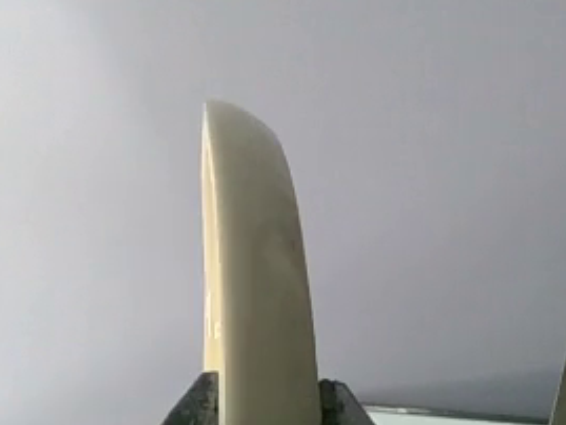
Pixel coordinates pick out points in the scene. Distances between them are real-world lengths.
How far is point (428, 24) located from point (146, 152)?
0.738 feet

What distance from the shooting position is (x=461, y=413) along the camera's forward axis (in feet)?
1.97

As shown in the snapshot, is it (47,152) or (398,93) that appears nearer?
(398,93)

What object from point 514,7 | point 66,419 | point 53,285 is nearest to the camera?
point 514,7

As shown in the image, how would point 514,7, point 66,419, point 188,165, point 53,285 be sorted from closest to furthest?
point 514,7 → point 188,165 → point 53,285 → point 66,419

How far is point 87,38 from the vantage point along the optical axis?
0.60 metres

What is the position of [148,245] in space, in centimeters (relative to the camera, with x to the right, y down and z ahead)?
(-10.6, 2.6, 65.0)

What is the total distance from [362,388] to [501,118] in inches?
9.52

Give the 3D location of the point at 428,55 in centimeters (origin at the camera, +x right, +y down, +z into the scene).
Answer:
(10.0, -10.7, 57.5)

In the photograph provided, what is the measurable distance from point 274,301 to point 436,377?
1.842 feet

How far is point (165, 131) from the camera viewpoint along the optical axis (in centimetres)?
61.8

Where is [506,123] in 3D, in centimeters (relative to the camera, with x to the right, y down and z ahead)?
(15.7, -6.2, 58.2)

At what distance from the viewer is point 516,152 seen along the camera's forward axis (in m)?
0.59

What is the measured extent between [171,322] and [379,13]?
29.2cm

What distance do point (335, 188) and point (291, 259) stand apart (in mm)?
493

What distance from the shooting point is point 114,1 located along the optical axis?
593 millimetres

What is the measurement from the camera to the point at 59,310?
2.229ft

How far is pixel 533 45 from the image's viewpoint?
564 millimetres

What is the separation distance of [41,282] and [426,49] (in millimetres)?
356

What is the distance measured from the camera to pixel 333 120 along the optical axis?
598 millimetres

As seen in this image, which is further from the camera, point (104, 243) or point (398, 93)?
point (104, 243)

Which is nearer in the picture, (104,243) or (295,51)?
(295,51)

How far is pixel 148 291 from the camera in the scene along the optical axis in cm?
66.3
